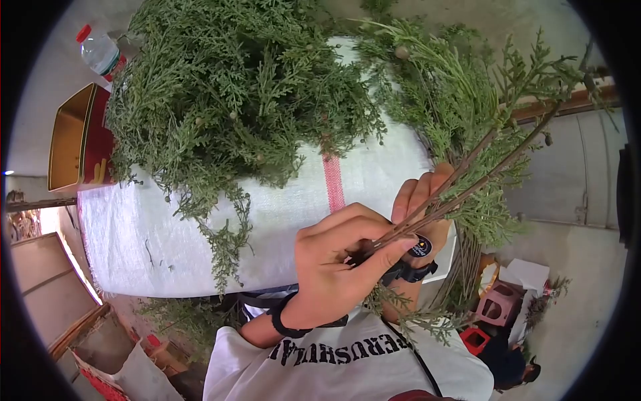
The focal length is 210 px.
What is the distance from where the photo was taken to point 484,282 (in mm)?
1304

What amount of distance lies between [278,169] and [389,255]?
21.6cm

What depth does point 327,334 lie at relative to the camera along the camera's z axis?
0.980 feet

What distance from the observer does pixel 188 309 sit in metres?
0.538

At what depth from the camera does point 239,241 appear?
298 mm

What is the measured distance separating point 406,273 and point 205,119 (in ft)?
1.066

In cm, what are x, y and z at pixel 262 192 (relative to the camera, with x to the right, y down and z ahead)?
(-9.5, -0.7, 32.9)

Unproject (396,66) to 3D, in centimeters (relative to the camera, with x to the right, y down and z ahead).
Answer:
(16.2, -27.4, 34.9)

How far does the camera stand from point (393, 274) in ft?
0.876

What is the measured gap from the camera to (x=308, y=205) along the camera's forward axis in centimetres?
34.6

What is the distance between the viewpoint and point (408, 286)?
28.9 cm

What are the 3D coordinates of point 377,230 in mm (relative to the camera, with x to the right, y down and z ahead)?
(45, 27, 155)

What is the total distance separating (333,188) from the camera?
35.4cm

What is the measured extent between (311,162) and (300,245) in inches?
8.38

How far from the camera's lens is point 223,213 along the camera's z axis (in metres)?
0.314
